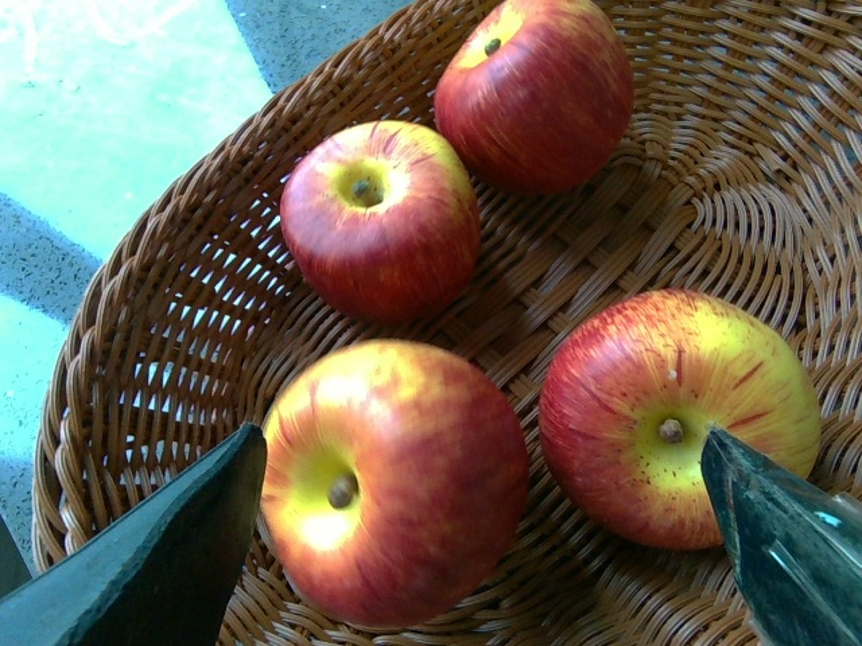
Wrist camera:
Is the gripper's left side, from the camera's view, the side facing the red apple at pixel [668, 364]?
no
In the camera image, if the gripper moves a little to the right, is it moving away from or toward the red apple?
toward
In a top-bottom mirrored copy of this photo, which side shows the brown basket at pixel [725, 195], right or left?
right
